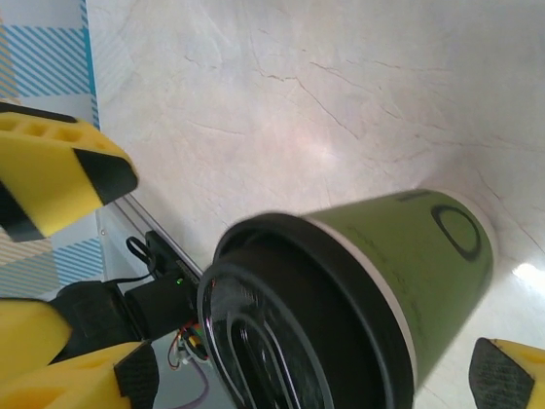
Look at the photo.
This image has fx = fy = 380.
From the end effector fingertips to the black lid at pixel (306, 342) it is 0.5cm.
